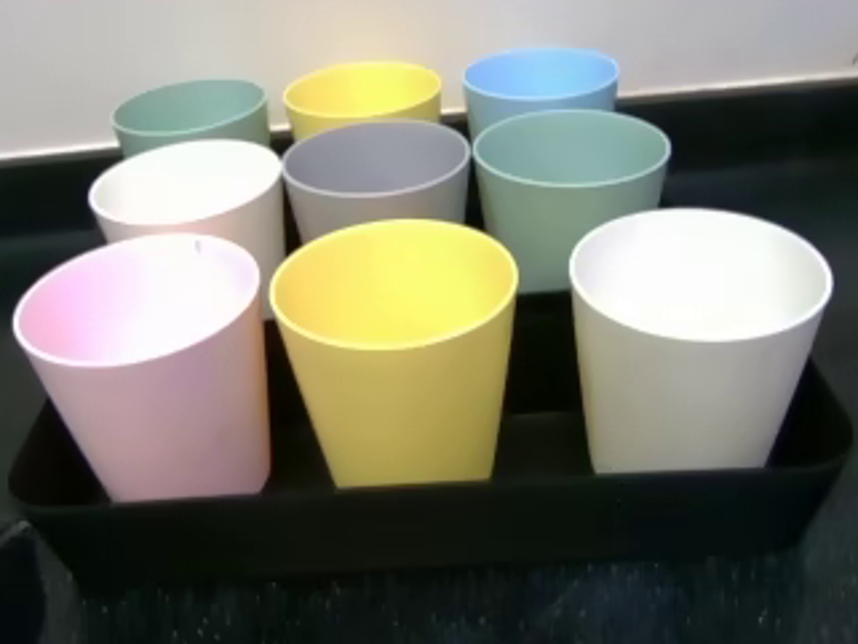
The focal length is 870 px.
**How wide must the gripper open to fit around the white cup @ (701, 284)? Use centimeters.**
6.5 cm.

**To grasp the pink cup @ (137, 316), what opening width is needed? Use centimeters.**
6.8 cm.

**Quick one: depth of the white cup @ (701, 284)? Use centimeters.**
28.7 cm.

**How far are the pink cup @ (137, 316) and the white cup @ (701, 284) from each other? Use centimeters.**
19.6 cm.

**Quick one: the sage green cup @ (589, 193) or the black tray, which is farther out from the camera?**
The sage green cup.

